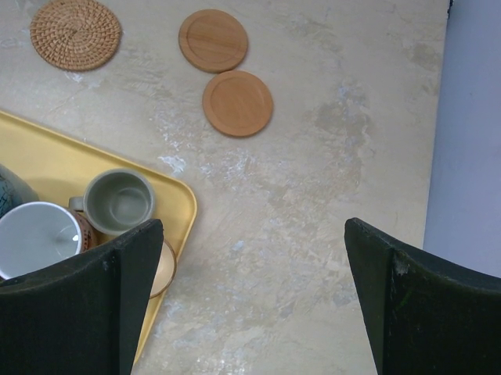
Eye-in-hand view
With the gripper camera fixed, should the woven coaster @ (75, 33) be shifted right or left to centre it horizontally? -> Right.
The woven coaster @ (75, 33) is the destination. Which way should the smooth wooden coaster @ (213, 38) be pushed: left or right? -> Left.
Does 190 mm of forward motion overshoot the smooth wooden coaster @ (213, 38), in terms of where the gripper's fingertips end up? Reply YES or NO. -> NO.
